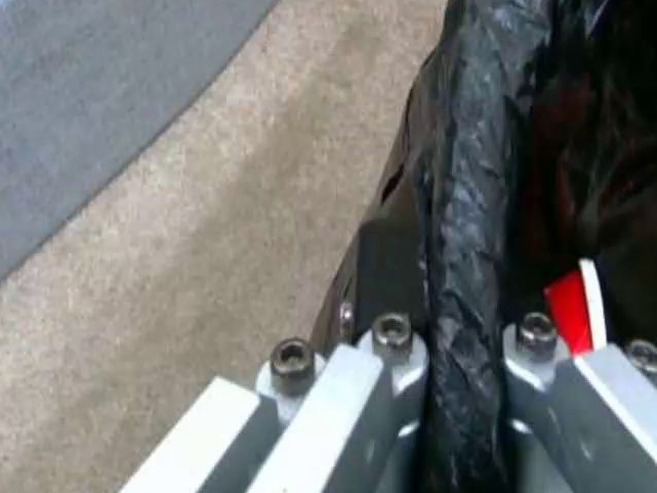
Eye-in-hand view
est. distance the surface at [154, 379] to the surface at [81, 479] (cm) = 7
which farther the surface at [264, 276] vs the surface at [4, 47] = surface at [264, 276]
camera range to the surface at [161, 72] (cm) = 46
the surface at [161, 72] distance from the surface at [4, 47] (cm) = 13
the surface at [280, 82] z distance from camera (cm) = 53
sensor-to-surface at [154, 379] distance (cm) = 42
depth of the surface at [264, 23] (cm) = 56
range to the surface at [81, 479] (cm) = 39
